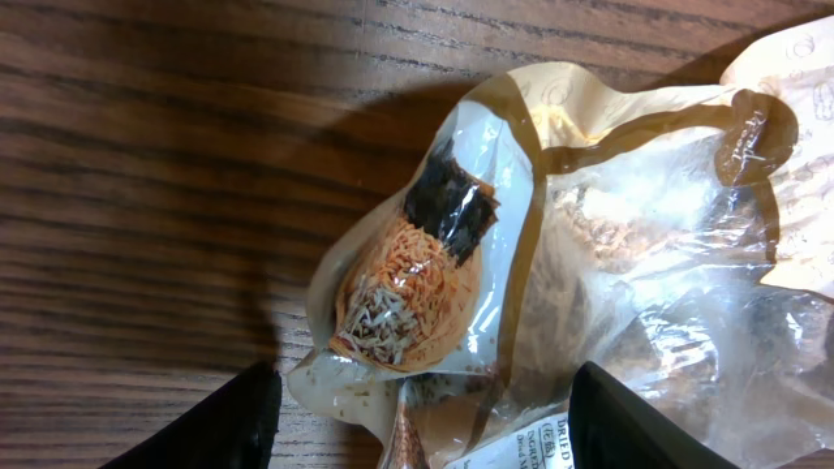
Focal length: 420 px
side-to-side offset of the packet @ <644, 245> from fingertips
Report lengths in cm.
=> right by 6.0
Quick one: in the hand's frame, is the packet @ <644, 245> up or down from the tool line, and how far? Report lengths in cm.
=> up by 2.2
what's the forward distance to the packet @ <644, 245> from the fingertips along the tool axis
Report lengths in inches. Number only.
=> 1.1
